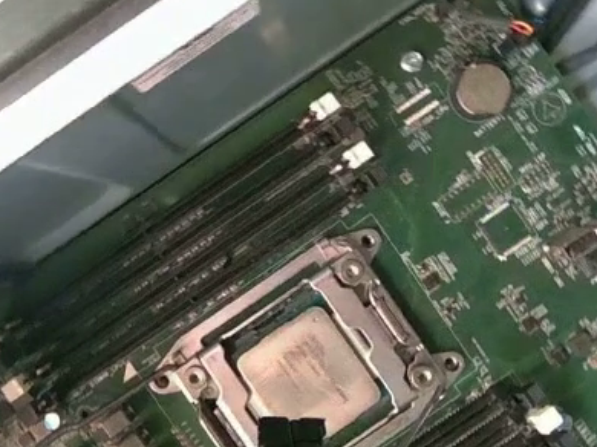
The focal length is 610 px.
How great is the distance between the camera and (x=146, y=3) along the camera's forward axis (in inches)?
3.12

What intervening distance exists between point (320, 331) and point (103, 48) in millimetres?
160

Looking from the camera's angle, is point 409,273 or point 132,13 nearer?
point 132,13

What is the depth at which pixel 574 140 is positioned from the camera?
237 mm

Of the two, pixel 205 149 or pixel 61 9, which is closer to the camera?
pixel 61 9

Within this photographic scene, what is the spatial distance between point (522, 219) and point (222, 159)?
4.54 inches

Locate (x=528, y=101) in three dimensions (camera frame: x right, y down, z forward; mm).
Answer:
(87, -46, 235)

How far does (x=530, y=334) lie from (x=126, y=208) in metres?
0.160

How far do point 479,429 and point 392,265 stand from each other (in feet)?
0.228

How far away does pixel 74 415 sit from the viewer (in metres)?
0.226

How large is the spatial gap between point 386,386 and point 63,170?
141mm

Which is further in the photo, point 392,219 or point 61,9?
point 392,219

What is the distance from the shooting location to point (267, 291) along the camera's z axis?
0.749 feet

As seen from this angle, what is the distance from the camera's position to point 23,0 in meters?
0.077

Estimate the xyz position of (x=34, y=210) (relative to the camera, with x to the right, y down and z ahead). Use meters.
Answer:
(-0.080, -0.004, 0.178)

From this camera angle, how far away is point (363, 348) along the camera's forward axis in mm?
225

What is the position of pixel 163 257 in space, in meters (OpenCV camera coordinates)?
(-0.051, 0.013, 0.224)

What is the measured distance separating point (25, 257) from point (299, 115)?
11.4 centimetres

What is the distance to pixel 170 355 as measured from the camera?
0.227 meters

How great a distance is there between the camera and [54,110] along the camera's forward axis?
0.258ft

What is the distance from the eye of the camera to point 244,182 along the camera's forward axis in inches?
8.93
